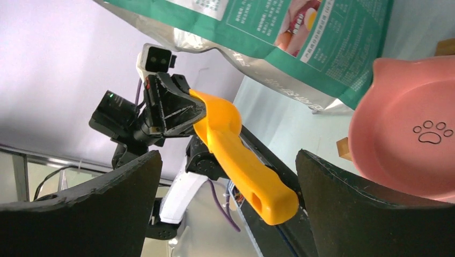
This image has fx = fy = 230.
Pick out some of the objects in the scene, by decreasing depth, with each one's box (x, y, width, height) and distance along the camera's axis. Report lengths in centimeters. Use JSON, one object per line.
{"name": "small wooden block", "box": [336, 137, 16, 24], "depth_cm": 26.7}
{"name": "green pet food bag", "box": [95, 0, 298, 114], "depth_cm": 25.1}
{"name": "pink cat bowl", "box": [348, 56, 107, 146], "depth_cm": 23.1}

